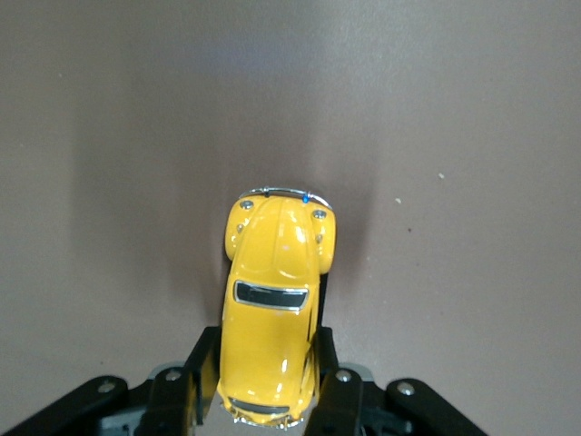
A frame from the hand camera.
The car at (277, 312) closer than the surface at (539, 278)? yes
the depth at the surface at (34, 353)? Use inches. 6.7 in
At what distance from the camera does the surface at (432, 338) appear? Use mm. 176 mm
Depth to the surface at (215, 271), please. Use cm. 16.9 cm
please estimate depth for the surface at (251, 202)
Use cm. 15.0 cm
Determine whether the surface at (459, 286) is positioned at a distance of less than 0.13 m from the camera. no
